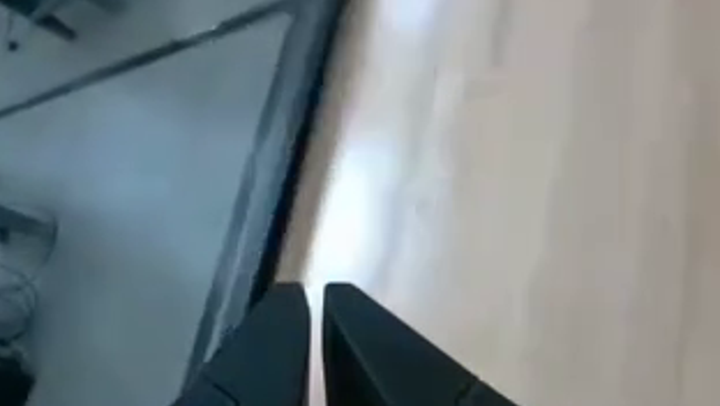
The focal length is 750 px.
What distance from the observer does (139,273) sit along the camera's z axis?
2.39 meters

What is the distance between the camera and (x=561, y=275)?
34.9 cm

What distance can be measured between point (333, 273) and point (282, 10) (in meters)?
2.08

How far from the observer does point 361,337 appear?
3.42 inches

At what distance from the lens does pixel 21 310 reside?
2.89 m

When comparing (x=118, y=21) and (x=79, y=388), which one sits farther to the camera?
(x=118, y=21)

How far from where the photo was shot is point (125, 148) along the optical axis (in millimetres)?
2833

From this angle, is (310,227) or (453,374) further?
(310,227)

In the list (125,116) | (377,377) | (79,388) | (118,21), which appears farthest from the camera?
(118,21)

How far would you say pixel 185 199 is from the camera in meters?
2.37

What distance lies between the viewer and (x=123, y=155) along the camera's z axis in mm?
2822

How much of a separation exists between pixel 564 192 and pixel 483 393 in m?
0.30

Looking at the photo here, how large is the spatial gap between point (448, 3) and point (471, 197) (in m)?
0.14

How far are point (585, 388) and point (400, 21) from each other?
0.27m

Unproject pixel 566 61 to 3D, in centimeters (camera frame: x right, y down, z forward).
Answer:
(10.2, -7.2, 39.4)

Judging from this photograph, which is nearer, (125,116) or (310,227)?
(310,227)

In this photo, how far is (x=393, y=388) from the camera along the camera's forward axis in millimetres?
74

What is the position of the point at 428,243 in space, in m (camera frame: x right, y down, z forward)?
(0.035, 0.021, 0.409)

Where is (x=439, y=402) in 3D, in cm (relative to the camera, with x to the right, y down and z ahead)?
(0.7, 1.9, 7.2)

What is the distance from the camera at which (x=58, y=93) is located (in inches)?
144.18

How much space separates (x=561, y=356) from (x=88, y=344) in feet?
7.79

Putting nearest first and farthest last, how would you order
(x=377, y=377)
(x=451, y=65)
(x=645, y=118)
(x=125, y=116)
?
(x=377, y=377) → (x=645, y=118) → (x=451, y=65) → (x=125, y=116)

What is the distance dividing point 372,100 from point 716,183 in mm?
224
